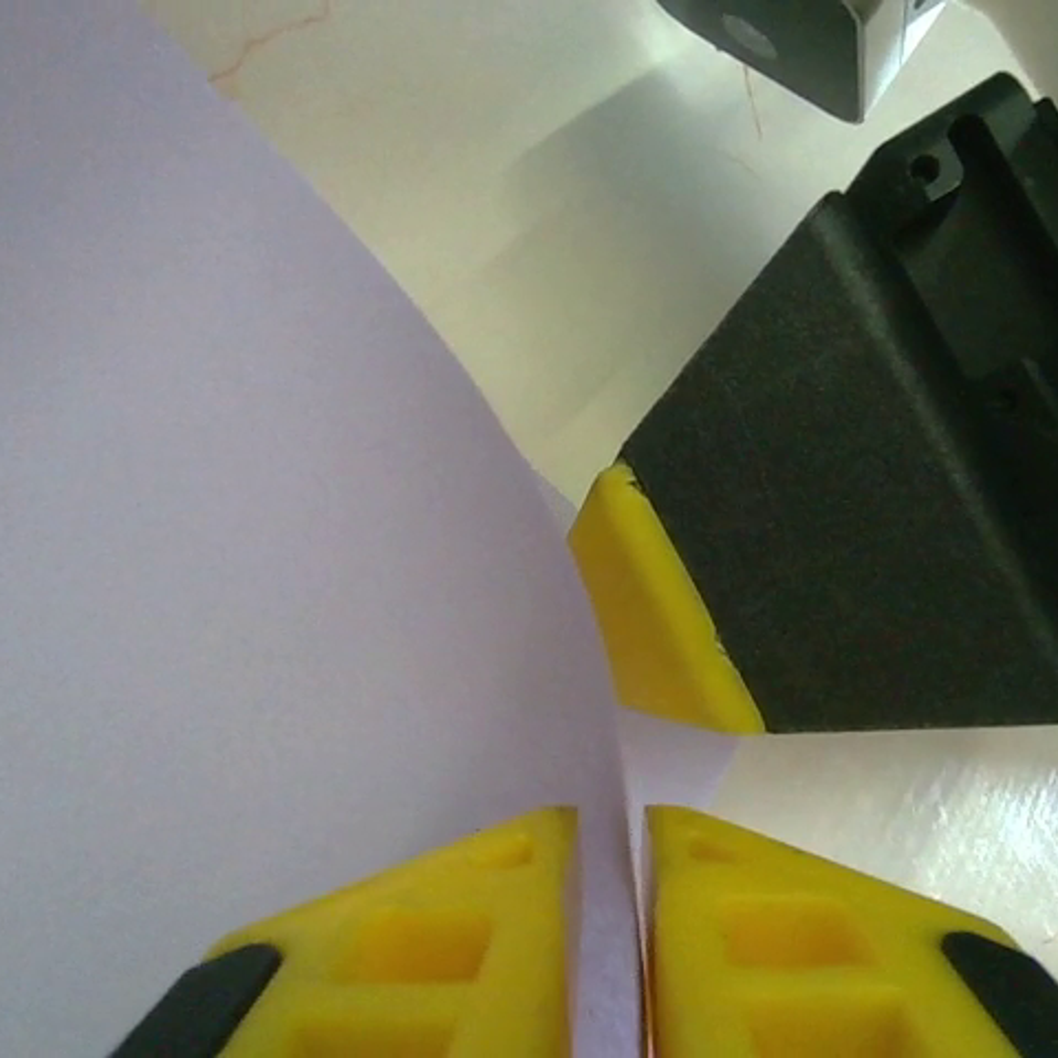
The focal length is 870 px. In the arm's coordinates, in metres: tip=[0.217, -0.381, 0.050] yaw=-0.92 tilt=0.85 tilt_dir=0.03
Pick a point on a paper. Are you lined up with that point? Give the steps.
Paper: at (245, 638)
Going straight down, the gripper lands at: (485, 822)
Offset right in the image: about -0.032 m
Offset up in the image: about 0.023 m
Image right, in the arm's axes = (cos(yaw), sin(yaw)) = (cos(-0.92), sin(-0.92)) = (0.606, -0.796)
Image up, in the arm's axes = (-sin(yaw), cos(yaw)) = (0.796, 0.606)
Move = offset right * image right + offset up * image up = -0.032 * (0.606, -0.796) + 0.023 * (0.796, 0.606) = (-0.001, 0.039) m
Target = tip + move = (0.217, -0.381) + (-0.001, 0.039) = (0.216, -0.342) m
Length of the move = sqrt((-0.001)^2 + 0.039^2) = 0.039 m
Lined up (within 0.02 m)? 0.039 >= 0.02, so no
